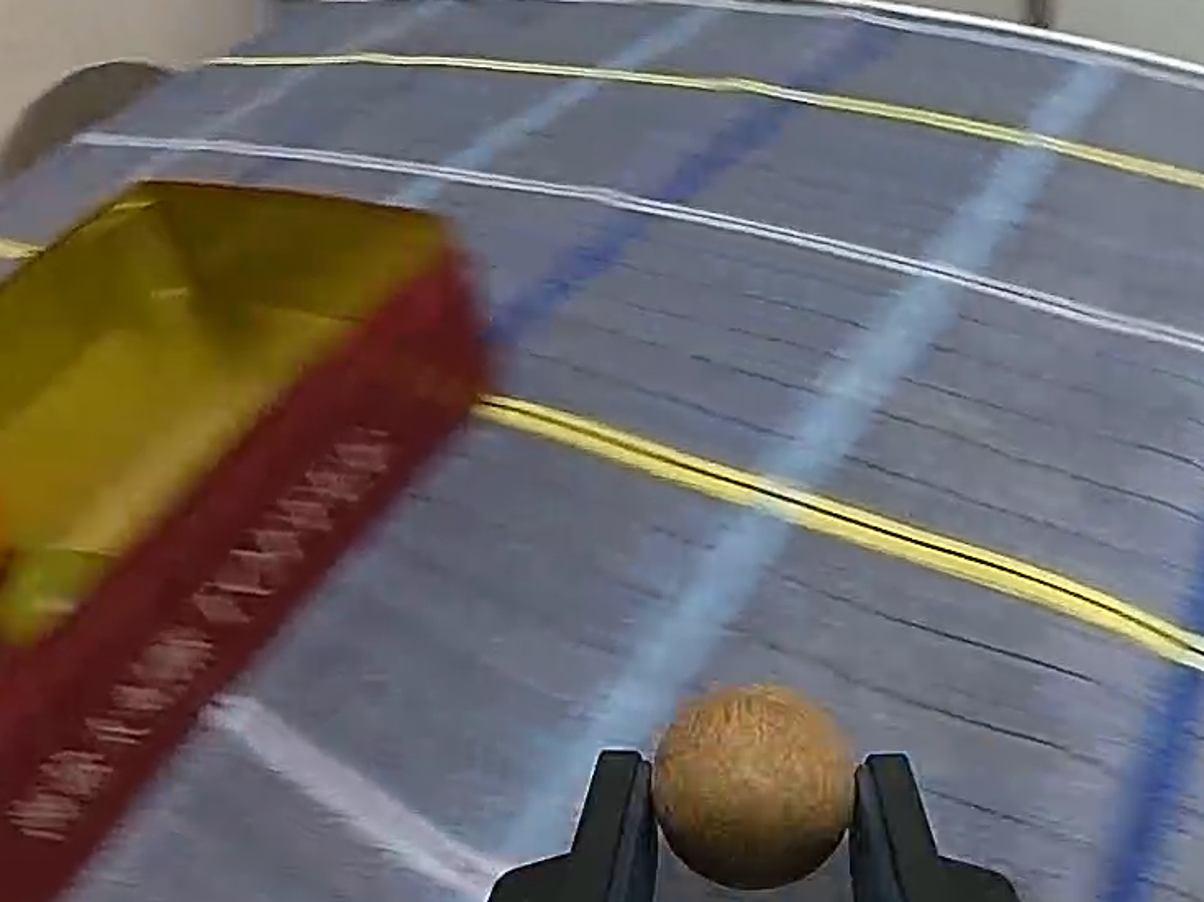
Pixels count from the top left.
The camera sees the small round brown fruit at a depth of eleven centimetres.
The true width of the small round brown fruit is two centimetres.
